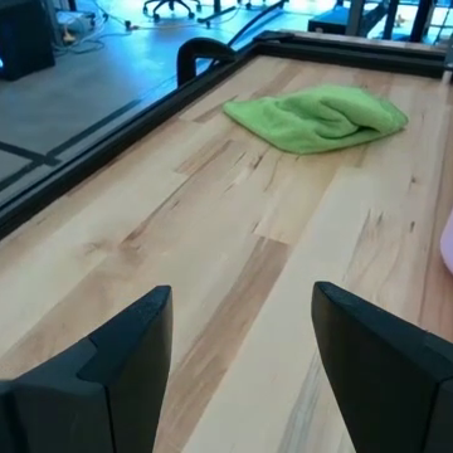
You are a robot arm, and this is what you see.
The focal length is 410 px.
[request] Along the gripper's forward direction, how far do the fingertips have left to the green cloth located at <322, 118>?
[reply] Approximately 14.3 inches
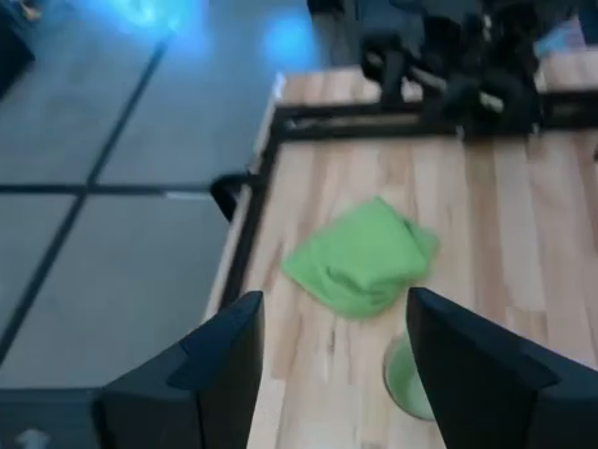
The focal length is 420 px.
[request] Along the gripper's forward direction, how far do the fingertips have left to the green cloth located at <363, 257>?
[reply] Approximately 16.0 inches
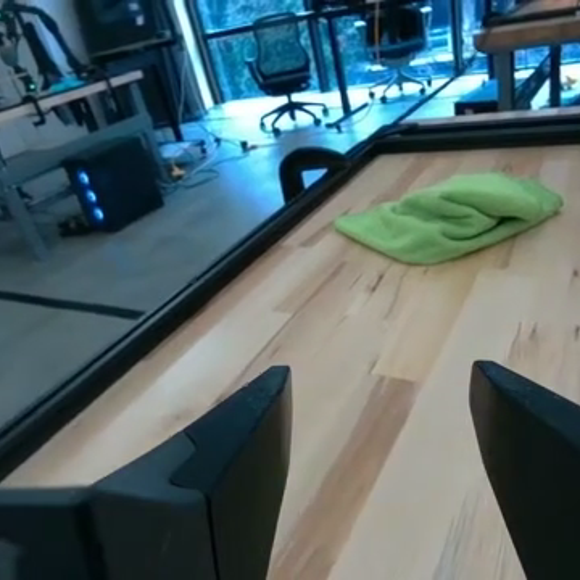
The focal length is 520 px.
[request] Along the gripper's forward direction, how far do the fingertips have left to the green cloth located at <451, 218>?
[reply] Approximately 13.9 inches
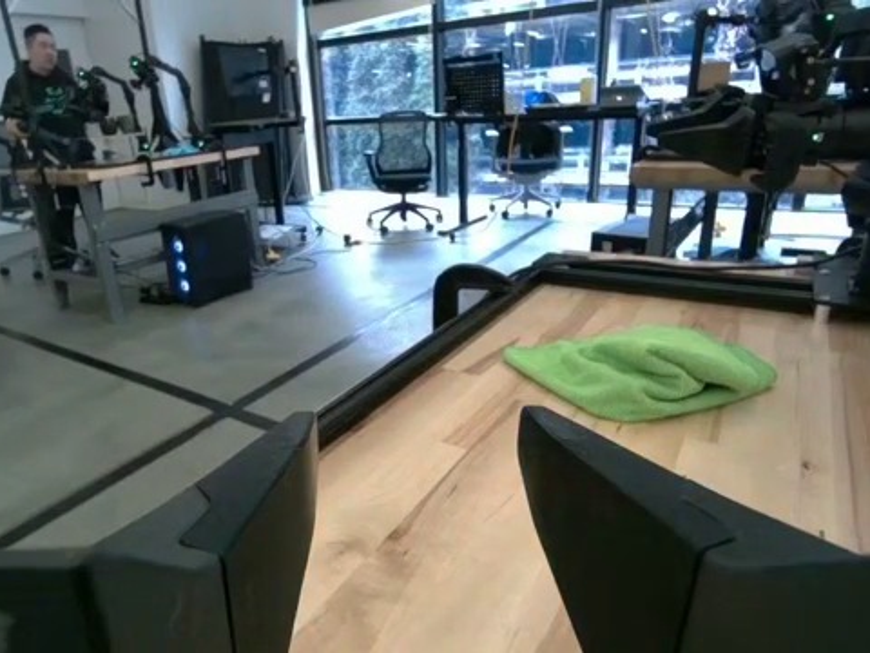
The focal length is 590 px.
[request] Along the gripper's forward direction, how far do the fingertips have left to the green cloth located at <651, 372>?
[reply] Approximately 12.8 inches
